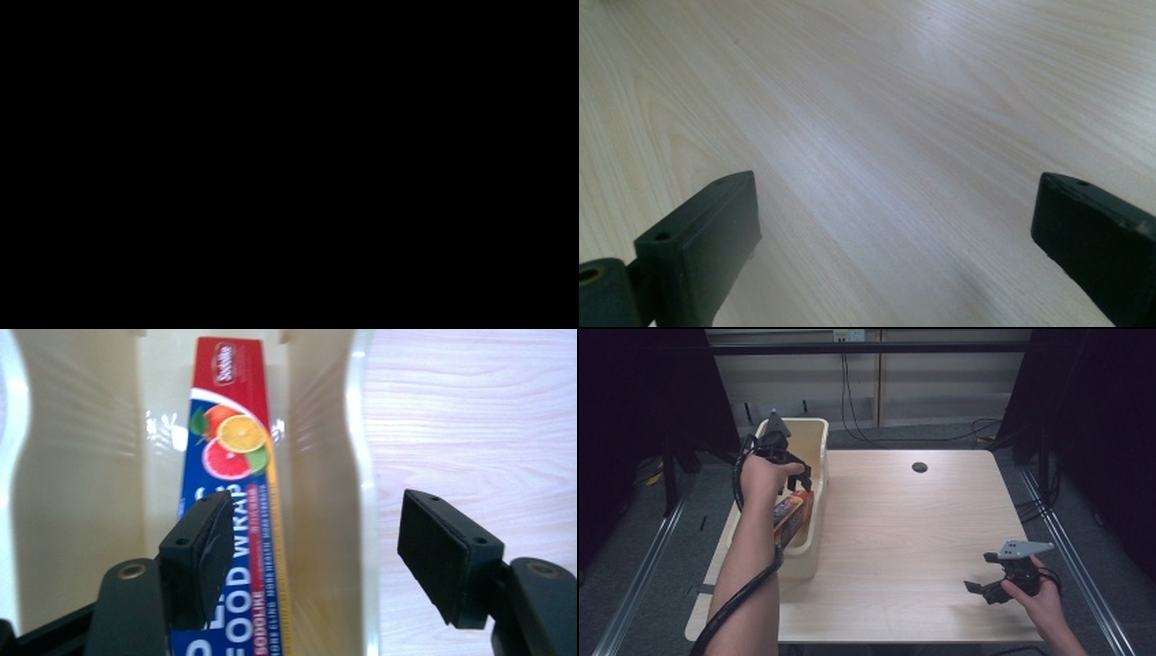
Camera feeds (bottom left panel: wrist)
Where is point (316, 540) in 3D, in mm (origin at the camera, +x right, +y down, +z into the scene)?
(21, 37, 227)

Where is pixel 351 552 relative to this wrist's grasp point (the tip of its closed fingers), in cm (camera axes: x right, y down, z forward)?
(2.6, 2.6, 5.2)

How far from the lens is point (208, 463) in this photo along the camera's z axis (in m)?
0.182

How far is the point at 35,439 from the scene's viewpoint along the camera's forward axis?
13.3cm

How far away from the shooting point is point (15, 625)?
0.120 m

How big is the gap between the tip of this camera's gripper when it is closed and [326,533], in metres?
0.095

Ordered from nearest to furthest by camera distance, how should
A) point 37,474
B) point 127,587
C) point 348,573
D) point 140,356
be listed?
point 127,587
point 37,474
point 348,573
point 140,356

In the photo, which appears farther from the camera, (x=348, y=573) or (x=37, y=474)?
(x=348, y=573)

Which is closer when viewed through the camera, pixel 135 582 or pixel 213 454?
pixel 135 582

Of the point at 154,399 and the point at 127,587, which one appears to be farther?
the point at 154,399

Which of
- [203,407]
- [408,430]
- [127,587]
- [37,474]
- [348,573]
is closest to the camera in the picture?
[127,587]

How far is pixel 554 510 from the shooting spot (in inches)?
14.30

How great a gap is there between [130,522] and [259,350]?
168 millimetres

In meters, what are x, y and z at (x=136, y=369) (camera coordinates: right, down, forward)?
(-0.134, -0.109, 0.259)

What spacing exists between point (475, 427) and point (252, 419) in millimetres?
280

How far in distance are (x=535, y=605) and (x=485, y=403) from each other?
359mm

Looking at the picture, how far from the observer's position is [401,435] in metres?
0.321

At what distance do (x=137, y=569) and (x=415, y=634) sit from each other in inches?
13.96

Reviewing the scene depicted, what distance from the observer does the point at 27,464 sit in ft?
0.421

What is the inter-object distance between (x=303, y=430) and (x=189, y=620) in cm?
19.4

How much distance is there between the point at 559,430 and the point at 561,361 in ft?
0.271

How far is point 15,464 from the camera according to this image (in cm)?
12.3

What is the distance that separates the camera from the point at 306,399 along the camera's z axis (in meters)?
0.232

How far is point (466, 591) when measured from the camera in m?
0.071

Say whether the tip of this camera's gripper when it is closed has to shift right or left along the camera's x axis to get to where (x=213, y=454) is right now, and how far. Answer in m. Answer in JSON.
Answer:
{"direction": "left", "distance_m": 0.057}

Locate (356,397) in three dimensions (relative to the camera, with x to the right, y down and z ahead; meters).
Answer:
(0.036, -0.051, 0.160)

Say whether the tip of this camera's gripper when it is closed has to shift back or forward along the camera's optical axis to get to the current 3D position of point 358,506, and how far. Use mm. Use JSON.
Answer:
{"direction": "forward", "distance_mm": 41}
